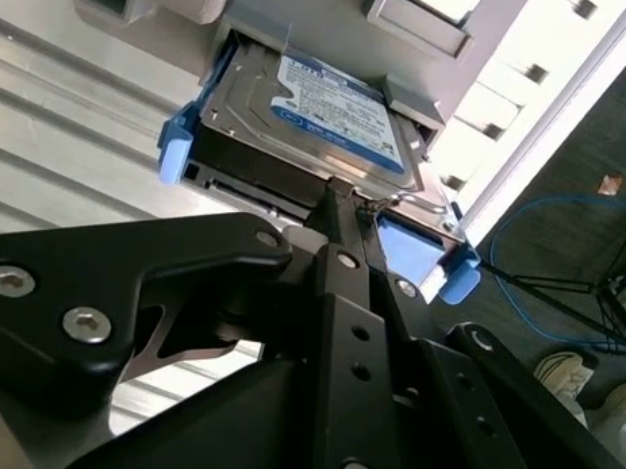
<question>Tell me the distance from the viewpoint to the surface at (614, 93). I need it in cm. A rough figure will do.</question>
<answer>roughly 112 cm</answer>
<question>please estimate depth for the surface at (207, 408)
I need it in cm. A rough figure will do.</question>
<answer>roughly 7 cm</answer>
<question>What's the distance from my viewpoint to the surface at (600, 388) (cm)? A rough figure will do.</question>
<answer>roughly 152 cm</answer>
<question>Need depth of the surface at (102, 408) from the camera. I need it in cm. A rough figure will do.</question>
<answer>roughly 7 cm</answer>
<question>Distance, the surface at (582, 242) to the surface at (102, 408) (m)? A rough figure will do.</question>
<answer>roughly 1.41 m</answer>
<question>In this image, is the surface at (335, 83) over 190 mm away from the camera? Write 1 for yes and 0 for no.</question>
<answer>1</answer>
